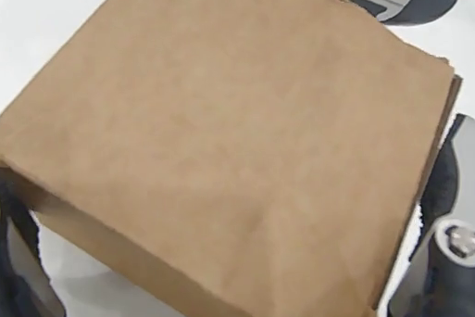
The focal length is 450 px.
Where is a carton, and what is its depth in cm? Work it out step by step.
Location: (234, 123)
Opposite edges: (74, 34), (399, 242)
Apparent span = √((399 − 74)² + (242 − 34)²) = 386 px
True span ≈ 8.1 cm
Distance = focal length × true span ÷ apparent span = 450 × 8.1 ÷ 386 = 9.4 cm
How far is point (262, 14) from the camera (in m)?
0.107
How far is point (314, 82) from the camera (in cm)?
10.2
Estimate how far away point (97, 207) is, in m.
0.077
